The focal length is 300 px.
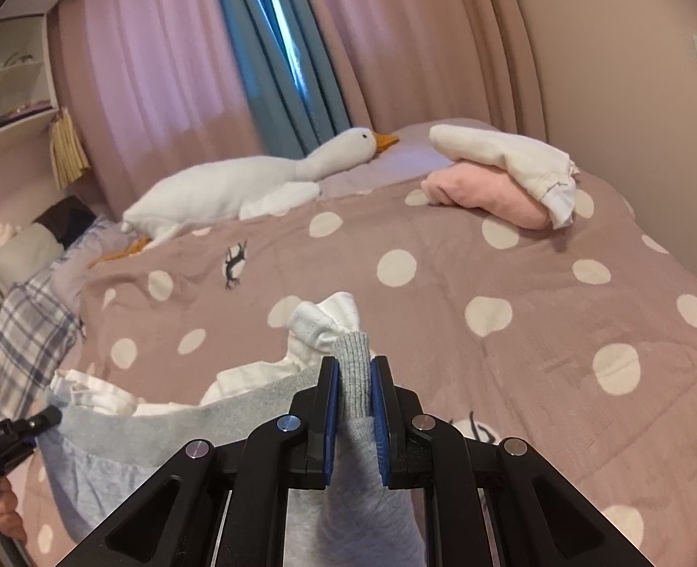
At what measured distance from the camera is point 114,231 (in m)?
0.950

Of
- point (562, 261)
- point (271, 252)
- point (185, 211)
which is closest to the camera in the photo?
point (562, 261)

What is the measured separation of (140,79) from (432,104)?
1.408 m

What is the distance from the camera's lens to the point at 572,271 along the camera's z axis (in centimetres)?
37.0

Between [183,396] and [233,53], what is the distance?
1329mm

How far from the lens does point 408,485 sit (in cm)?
6.3

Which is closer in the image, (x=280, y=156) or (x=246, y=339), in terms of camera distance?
(x=246, y=339)

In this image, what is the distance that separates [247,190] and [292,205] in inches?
5.87

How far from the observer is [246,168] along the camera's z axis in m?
0.742

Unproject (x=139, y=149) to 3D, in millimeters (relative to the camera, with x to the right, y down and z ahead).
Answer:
(-1085, -697, 1178)

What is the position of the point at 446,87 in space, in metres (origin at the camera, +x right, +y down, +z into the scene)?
(0.407, -0.825, 1.026)

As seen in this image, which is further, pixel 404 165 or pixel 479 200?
pixel 404 165

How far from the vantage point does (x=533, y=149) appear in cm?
40.4

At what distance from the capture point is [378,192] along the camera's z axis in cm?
63.6

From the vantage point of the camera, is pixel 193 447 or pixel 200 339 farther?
pixel 200 339

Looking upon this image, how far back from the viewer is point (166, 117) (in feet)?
3.644

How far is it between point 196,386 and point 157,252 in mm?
380

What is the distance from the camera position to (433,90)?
1.040 meters

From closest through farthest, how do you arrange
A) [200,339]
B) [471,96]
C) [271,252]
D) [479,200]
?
[479,200]
[200,339]
[271,252]
[471,96]

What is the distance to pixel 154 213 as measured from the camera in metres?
0.655

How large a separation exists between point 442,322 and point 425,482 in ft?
1.108

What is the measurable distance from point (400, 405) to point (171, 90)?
159.7cm

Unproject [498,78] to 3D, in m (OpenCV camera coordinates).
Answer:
(0.652, -0.906, 0.981)
